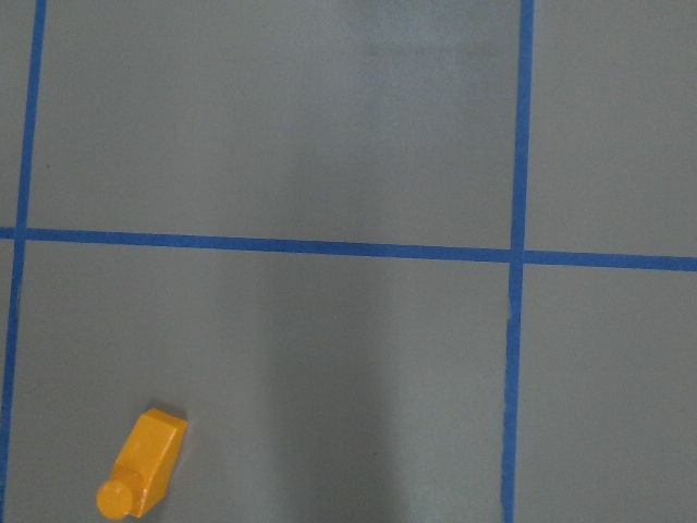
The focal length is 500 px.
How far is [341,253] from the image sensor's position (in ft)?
1.26

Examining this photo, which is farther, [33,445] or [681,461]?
[33,445]

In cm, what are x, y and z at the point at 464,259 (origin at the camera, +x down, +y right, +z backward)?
(0.0, 8.5, -37.4)

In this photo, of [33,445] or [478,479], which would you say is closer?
[478,479]

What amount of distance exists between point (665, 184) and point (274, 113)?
294 mm

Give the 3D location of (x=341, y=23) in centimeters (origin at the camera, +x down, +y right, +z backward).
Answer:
(-18.4, -0.7, -39.1)

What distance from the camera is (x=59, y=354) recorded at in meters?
0.41

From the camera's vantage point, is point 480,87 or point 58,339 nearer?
point 480,87

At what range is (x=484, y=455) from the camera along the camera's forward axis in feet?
1.21

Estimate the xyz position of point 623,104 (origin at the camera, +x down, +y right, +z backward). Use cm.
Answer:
(-11.3, 19.9, -36.5)

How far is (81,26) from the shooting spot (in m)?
0.42

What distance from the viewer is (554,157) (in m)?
0.37

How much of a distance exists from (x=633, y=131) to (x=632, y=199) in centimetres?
5.0

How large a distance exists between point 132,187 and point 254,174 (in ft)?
0.33

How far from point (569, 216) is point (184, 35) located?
331mm

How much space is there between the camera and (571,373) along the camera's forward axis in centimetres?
36.3

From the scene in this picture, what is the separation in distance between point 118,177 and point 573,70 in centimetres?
36.2

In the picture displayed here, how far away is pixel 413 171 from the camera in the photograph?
381 millimetres

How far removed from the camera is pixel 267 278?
391 millimetres

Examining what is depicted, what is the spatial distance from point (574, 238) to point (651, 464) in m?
0.17

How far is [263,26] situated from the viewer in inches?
15.69
